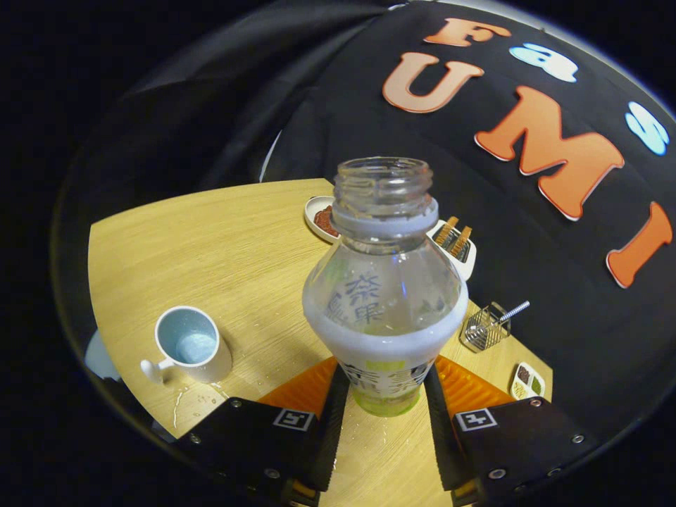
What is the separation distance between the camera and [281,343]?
318mm

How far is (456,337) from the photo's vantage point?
1.373 ft

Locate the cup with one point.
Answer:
(189, 345)

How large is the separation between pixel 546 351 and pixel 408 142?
86.8 centimetres

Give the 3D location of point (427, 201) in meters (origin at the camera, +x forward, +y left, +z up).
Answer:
(0.067, -0.027, 0.019)

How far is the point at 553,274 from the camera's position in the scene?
0.39 meters

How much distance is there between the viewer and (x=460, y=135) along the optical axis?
482mm

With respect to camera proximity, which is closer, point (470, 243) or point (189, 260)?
point (189, 260)

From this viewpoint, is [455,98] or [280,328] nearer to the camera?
[280,328]

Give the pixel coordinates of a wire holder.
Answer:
(488,327)

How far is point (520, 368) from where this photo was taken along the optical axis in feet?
1.17

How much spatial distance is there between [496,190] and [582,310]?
467 mm

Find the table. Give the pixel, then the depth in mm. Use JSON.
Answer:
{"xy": [227, 239], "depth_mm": 453}

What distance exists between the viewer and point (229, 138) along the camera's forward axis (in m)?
0.76

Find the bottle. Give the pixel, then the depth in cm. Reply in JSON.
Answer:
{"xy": [384, 282], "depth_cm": 7.1}

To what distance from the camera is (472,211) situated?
0.52 meters

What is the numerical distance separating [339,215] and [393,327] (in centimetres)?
4.4

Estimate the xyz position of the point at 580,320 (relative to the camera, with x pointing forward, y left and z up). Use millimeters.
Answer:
(340, -656, -215)

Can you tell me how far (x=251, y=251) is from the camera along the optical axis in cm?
44.9

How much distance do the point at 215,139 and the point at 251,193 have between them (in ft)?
1.39

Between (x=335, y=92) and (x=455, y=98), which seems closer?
(x=455, y=98)
